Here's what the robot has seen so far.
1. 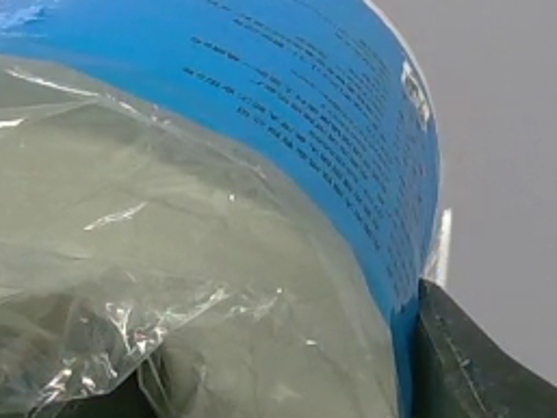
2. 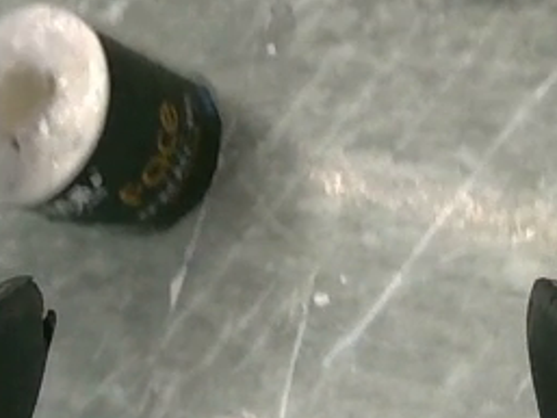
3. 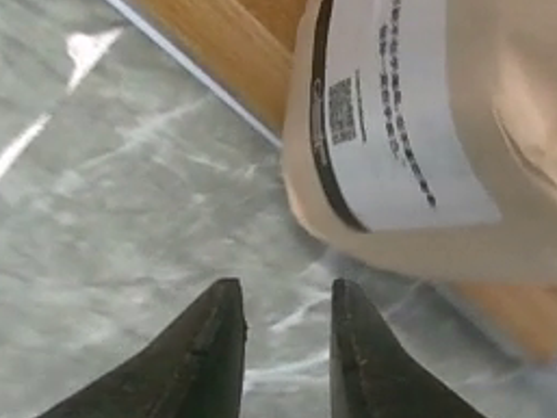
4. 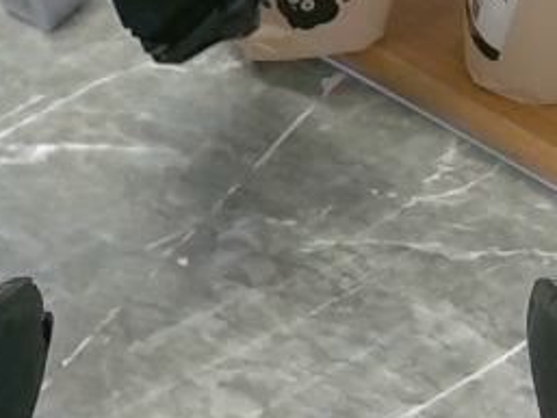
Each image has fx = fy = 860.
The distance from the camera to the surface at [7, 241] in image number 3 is 0.230 metres.
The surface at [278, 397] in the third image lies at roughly 0.252 metres from the camera.
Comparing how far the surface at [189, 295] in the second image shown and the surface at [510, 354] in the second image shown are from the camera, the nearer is the surface at [510, 354] in the second image shown.
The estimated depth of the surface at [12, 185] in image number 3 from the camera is 0.231 metres.
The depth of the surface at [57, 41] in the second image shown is 0.400 metres.
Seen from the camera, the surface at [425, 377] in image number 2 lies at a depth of 0.390 metres.
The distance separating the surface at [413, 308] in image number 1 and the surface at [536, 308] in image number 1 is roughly 0.289 metres.
